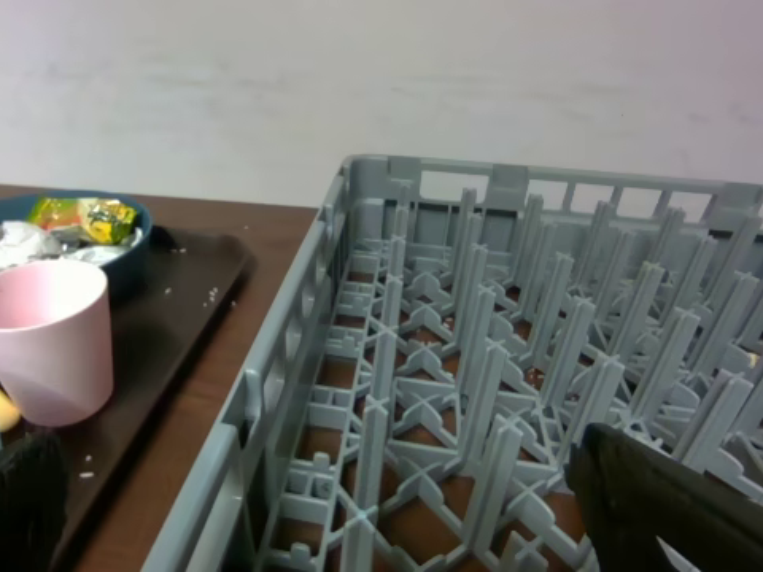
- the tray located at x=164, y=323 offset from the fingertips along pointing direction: 0.290m
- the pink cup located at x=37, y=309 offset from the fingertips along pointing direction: 0.216m
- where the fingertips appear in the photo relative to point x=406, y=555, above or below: above
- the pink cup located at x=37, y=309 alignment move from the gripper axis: 0.174m left, then 0.079m down
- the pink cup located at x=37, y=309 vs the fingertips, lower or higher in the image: higher
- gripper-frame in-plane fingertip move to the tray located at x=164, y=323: 0.118m left, then 0.129m down
